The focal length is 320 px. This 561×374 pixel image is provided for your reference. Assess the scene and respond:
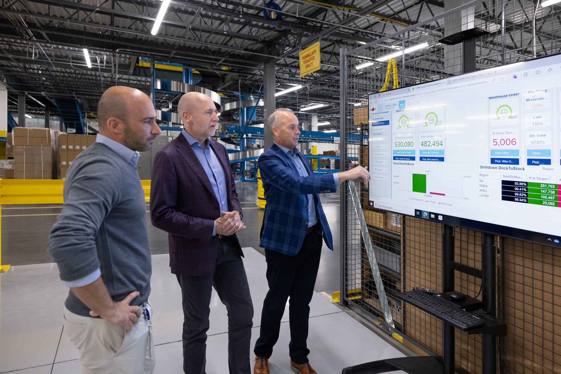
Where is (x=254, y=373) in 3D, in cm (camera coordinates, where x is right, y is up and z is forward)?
(-18, -128, 220)

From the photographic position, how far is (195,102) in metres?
1.87

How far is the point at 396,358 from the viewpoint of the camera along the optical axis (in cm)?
208

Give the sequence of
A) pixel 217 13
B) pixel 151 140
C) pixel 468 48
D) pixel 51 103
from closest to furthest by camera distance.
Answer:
pixel 151 140
pixel 468 48
pixel 217 13
pixel 51 103

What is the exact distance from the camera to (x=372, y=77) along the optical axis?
2830 millimetres

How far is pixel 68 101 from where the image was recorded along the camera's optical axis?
19578mm

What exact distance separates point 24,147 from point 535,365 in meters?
7.11

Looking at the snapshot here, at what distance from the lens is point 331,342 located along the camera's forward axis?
2.63 meters

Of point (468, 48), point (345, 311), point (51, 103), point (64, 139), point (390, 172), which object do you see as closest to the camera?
point (468, 48)

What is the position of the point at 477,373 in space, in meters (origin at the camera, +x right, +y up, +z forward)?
(1.29, -1.23, 2.12)

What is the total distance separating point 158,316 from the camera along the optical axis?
3055mm

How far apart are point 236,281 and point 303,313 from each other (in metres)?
0.61

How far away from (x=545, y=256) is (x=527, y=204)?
0.47 m

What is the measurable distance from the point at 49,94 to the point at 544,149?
21421mm

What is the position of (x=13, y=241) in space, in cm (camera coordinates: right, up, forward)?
(-494, -101, 595)

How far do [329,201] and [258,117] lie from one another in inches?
561

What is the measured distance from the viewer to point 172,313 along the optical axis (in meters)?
3.13

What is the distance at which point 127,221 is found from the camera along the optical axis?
1.18 m

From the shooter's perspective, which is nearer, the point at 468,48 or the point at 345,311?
the point at 468,48

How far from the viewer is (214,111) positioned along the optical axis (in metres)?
1.93

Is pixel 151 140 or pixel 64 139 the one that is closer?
pixel 151 140

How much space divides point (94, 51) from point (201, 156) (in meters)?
11.5
